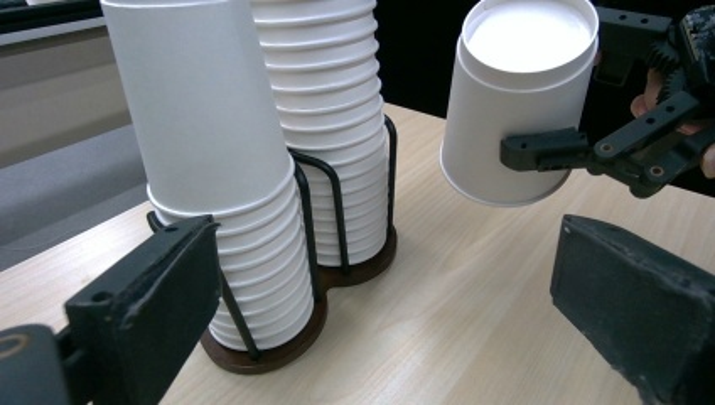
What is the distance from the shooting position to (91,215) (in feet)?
5.080

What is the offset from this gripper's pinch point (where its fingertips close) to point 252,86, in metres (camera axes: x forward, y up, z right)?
(0.067, 0.065, -0.062)

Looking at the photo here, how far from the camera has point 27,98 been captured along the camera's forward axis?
1.180m

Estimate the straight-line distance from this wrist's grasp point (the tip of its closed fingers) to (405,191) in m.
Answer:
0.328

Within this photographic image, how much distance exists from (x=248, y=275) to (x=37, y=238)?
5.610 feet

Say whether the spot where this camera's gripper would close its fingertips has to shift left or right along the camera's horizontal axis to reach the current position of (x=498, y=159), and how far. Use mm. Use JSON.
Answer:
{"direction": "right", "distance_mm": 70}

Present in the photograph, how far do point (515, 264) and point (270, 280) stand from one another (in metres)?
0.228

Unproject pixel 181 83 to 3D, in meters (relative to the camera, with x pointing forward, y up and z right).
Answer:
(0.162, 0.053, -0.079)

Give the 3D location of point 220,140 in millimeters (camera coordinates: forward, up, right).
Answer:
(180, 30, -68)

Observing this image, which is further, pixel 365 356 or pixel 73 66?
pixel 73 66

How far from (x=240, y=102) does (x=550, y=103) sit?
0.150 meters

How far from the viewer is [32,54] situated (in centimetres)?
115.3

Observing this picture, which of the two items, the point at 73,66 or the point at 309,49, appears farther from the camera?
the point at 73,66

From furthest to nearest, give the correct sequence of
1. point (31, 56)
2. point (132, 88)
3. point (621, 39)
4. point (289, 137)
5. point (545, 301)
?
point (31, 56), point (545, 301), point (289, 137), point (621, 39), point (132, 88)

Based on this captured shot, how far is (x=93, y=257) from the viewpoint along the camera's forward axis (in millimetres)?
374

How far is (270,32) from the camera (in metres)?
0.221

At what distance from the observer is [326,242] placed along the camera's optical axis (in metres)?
0.308

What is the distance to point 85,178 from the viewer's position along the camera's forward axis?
178.9 cm

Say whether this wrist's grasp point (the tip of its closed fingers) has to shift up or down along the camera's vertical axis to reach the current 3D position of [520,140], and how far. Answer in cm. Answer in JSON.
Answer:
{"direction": "up", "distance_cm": 3.9}

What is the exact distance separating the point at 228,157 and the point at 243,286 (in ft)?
0.280

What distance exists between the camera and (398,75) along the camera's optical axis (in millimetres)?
884

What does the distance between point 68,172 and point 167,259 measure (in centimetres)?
227.1

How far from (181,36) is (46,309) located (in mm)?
314

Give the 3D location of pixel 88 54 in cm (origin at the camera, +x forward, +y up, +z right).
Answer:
(126.2, 51.4, -93.6)

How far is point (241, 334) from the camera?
0.245 m

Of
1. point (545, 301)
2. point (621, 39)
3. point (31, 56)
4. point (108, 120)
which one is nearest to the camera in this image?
point (621, 39)

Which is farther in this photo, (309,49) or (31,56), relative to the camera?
(31,56)
